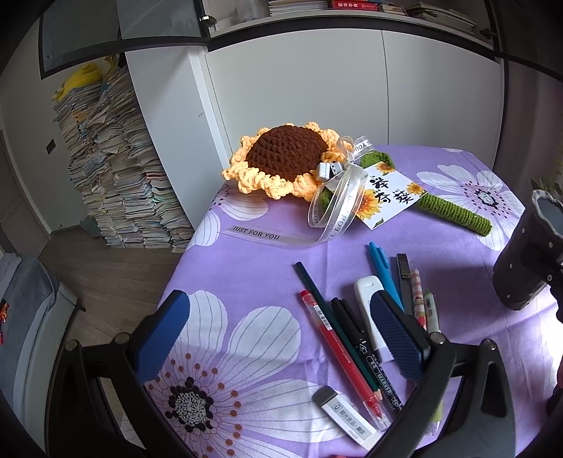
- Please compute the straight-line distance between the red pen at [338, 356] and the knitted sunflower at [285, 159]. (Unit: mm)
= 249
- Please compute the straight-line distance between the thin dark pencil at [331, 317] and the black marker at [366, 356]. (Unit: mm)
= 46
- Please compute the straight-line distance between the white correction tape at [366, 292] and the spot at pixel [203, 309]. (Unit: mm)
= 157
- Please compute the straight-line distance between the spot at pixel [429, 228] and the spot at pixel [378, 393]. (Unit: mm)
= 201
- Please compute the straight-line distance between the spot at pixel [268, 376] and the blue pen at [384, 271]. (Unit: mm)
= 138
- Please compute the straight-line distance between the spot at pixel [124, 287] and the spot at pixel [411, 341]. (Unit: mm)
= 1316
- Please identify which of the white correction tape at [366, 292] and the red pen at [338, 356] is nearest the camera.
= red pen
